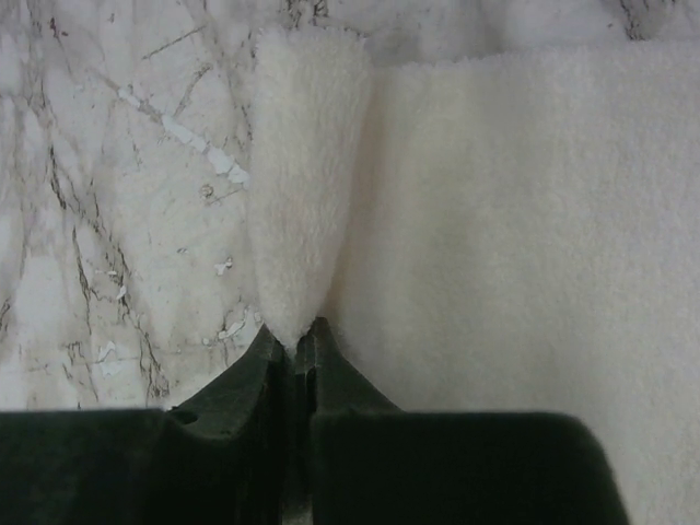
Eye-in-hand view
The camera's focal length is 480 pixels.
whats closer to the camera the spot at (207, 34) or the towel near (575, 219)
The towel near (575, 219).
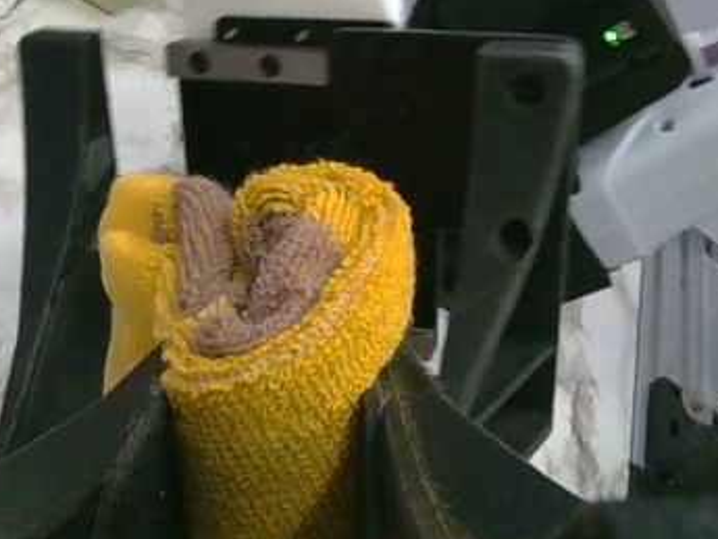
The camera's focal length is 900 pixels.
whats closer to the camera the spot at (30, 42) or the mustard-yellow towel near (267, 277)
The mustard-yellow towel near (267, 277).
